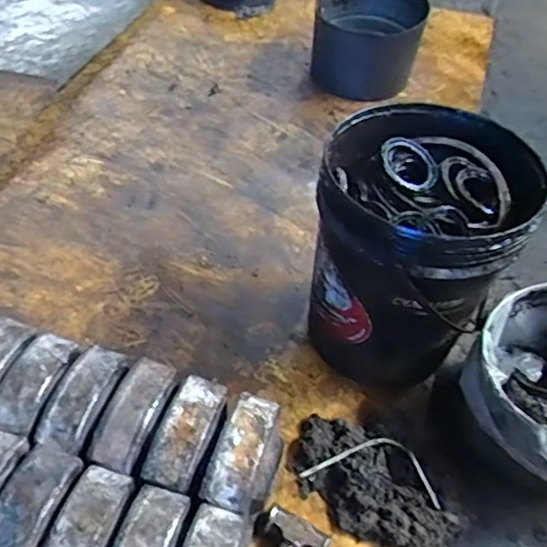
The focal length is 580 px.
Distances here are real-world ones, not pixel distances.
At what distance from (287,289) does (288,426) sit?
1.069ft

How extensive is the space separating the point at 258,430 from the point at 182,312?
17.11 inches

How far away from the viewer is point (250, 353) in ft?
3.663

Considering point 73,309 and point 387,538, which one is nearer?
point 387,538

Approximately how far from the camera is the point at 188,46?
6.468ft

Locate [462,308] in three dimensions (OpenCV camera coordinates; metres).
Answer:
(0.291, 0.055, 0.916)

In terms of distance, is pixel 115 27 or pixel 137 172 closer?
pixel 137 172

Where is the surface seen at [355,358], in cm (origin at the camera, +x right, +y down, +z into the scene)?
(14.8, 15.5, 105.4)

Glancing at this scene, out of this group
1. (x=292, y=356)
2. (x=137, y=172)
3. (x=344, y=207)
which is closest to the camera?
(x=344, y=207)

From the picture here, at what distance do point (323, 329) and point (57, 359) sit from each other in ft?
1.551

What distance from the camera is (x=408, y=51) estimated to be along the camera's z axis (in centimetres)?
229.8

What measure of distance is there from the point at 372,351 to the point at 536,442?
0.957 ft

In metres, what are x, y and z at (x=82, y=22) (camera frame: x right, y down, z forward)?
(-0.612, -0.797, 1.897)

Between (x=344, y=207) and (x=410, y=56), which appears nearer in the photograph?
(x=344, y=207)

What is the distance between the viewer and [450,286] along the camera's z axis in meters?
0.860

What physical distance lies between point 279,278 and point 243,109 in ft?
2.343

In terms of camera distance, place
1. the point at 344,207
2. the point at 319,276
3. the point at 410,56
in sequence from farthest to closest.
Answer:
the point at 410,56
the point at 319,276
the point at 344,207

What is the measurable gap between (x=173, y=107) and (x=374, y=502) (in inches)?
48.15

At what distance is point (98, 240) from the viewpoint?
1.270 metres

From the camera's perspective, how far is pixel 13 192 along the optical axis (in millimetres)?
1353

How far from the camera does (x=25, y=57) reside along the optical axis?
68.59 inches

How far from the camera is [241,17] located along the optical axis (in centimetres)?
221.7

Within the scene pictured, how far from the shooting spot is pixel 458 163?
41.53 inches
